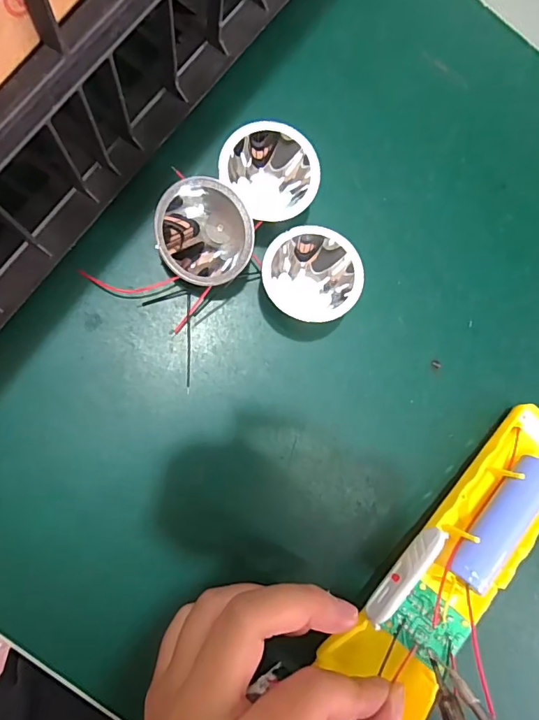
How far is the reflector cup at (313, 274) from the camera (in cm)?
21.6
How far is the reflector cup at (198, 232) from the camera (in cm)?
20.7
